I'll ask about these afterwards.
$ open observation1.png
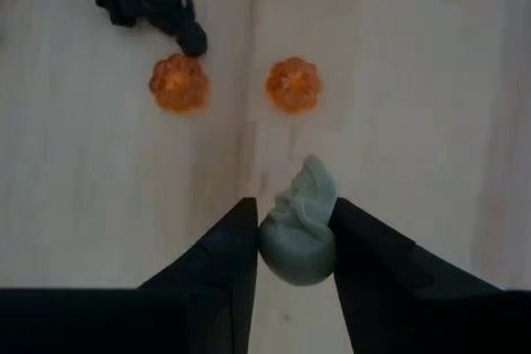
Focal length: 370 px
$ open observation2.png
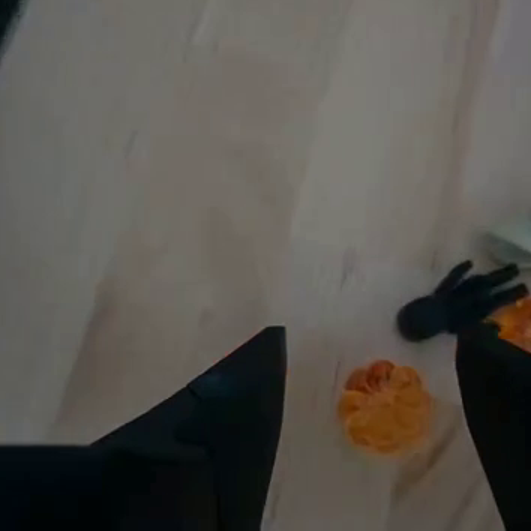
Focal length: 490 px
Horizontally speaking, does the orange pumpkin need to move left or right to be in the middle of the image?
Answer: Left.
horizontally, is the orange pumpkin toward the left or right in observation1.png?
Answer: Left.
